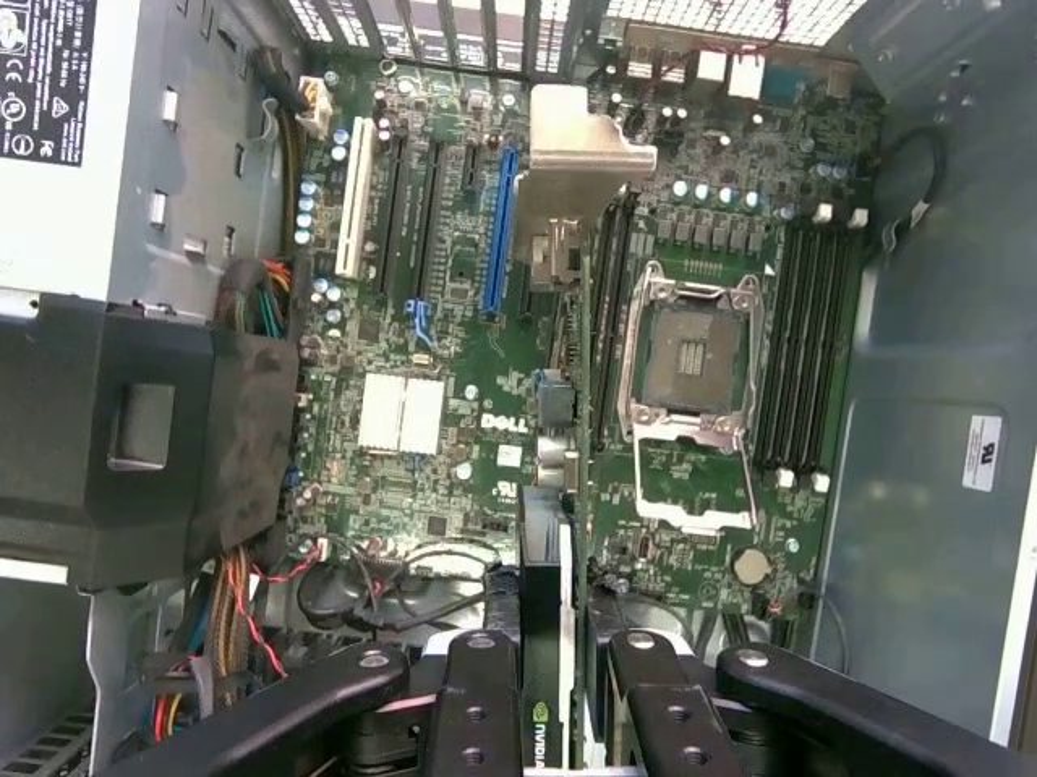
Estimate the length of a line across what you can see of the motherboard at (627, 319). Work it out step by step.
True size ~ 30.3 cm
Edges: (314, 278), (848, 349)
Apparent size = sqrt((848 - 314)**2 + (349 - 278)**2) = 539 px
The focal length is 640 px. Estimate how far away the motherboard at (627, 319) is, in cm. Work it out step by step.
Distance = focal length * true size / apparent size = 640 * 30.3 / 539 = 36.0 cm
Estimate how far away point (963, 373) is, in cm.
27.4
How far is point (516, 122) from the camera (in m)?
0.36
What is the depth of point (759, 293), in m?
0.36
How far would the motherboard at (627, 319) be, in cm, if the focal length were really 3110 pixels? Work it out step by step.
Distance = focal length * true size / apparent size = 3110 * 30.3 / 539 = 174.8 cm
